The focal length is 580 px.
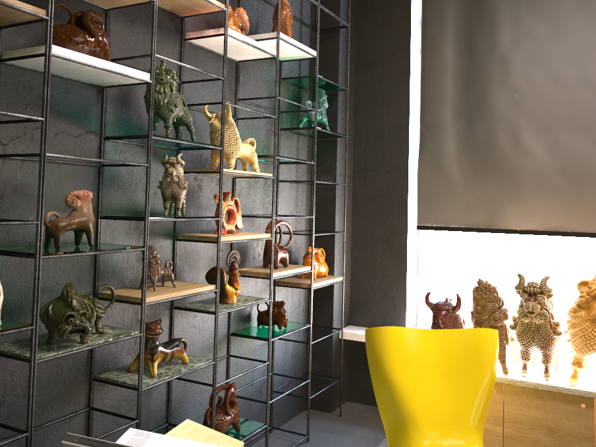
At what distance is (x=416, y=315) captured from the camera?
447 centimetres

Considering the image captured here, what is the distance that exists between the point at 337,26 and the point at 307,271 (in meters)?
1.79

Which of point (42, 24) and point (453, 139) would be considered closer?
point (42, 24)

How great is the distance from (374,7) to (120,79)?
2611mm

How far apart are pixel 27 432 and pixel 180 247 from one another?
120cm

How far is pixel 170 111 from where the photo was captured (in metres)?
2.51

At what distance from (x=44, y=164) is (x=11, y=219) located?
9.0 inches

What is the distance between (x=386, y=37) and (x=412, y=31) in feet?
0.64

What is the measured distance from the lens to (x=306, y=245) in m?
4.18

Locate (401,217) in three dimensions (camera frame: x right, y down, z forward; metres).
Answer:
(0.75, -0.04, 4.24)

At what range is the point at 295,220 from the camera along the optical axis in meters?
4.02

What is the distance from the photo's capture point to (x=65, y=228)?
2.10 meters

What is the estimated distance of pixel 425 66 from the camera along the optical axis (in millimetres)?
4136

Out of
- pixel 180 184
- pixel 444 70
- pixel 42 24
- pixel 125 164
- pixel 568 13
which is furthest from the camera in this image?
pixel 444 70

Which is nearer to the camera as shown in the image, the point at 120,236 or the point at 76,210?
the point at 76,210

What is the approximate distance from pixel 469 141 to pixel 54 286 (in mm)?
2856

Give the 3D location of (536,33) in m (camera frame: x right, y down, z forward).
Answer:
(1.58, -1.26, 3.77)

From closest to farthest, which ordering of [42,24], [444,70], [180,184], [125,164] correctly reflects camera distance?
[42,24] → [125,164] → [180,184] → [444,70]

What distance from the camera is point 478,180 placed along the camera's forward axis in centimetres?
398

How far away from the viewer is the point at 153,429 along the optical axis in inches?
112

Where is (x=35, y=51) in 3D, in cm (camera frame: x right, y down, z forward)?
(-89, -58, 194)

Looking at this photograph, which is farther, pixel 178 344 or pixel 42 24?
pixel 178 344

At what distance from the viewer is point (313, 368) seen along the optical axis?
168 inches
